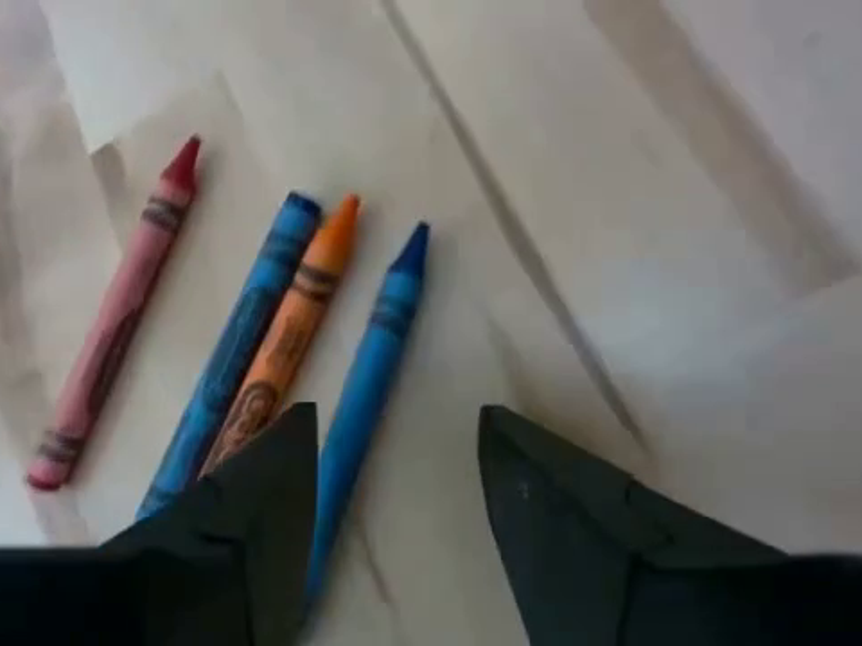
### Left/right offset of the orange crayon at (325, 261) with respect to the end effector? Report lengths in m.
Left by 0.015 m

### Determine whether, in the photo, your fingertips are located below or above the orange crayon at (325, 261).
Below

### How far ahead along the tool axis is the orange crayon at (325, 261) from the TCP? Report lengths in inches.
0.8 in

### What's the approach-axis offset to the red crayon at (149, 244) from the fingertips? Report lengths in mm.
40 mm

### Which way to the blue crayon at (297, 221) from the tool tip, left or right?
Left

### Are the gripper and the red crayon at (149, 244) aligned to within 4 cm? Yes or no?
No

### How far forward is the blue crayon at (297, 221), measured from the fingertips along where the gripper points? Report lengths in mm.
27 mm

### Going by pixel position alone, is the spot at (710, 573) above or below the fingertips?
Below

